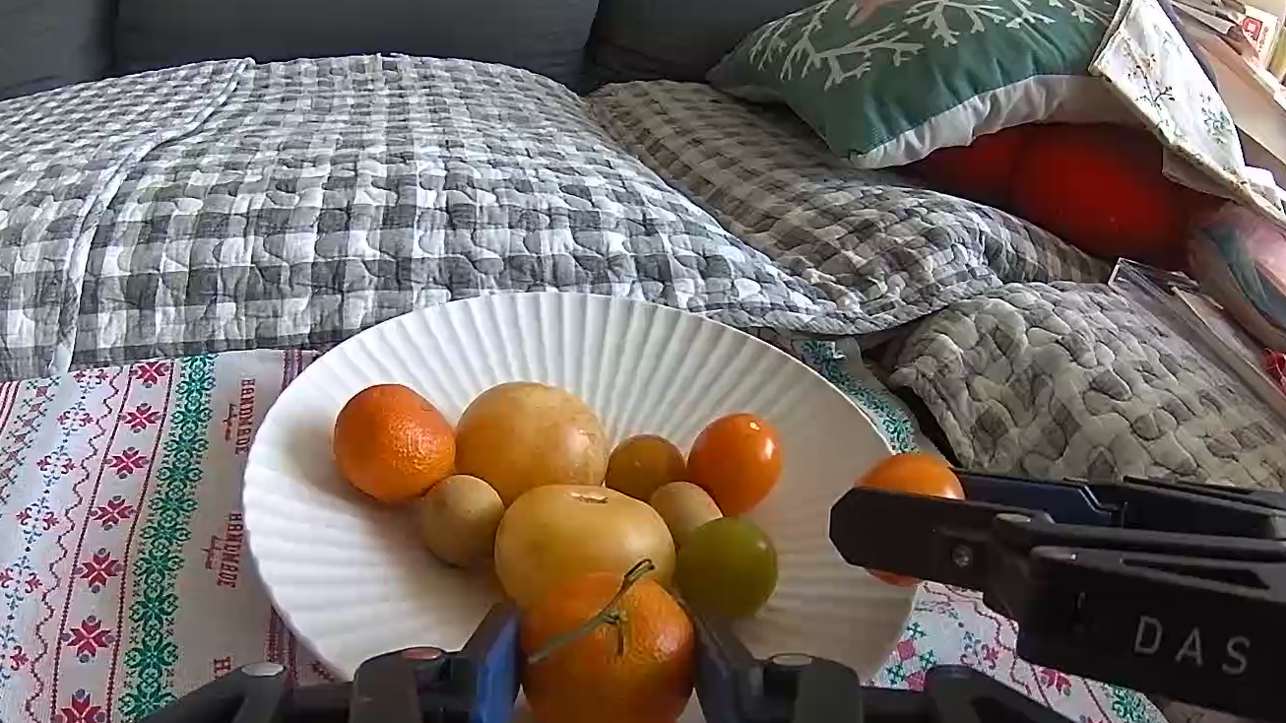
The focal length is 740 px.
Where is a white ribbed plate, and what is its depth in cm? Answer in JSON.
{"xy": [346, 565], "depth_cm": 19.4}
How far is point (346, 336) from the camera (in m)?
0.31
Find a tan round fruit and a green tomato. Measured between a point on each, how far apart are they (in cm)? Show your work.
Tan round fruit: pixel (527, 436), depth: about 22.3 cm
Green tomato: pixel (724, 561), depth: about 19.8 cm
Offset in the image plane: about 6.6 cm
Depth offset = 22.3 - 19.8 = 2.5 cm
Straight-line distance = sqrt(offset in the image plane^2 + depth offset^2) = sqrt(6.6^2 + 2.5^2) = 7.1 cm
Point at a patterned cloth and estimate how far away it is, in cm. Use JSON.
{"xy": [45, 570], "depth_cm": 19.5}
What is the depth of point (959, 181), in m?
0.47
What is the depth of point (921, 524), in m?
0.15
